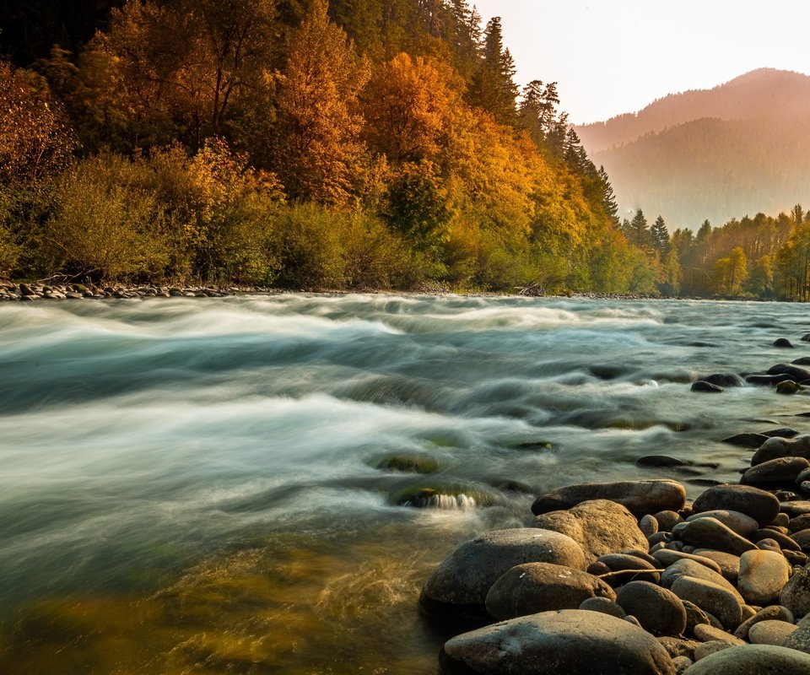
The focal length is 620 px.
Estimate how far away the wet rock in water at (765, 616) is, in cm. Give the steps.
Edge pixels: (733, 634), (790, 612)
Actual size ~ 27.4 cm
Size in the image = sqrt((790 - 733)**2 + (634 - 612)**2) = 61 px
Distance from the camera = focal length * actual size / size in the image = 620 * 27.4 / 61 = 278.5 cm
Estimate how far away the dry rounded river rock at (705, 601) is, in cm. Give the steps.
Edge pixels: (677, 577), (741, 622)
Actual size ~ 37.7 cm
Size in the image = sqrt((741 - 677)**2 + (622 - 577)**2) = 78 px
Distance from the camera = focal length * actual size / size in the image = 620 * 37.7 / 78 = 299.7 cm
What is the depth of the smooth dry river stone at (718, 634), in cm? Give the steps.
Edge pixels: (695, 636), (745, 642)
Actual size ~ 22.6 cm
Size in the image = sqrt((745 - 695)**2 + (642 - 636)**2) = 50 px
Distance from the camera = focal length * actual size / size in the image = 620 * 22.6 / 50 = 280.2 cm
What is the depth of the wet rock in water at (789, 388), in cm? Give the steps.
Edge pixels: (775, 387), (802, 387)
Actual size ~ 37.5 cm
Size in the image = 802 - 775 = 27 px
Distance from the camera = focal length * actual size / size in the image = 620 * 37.5 / 27 = 861.1 cm
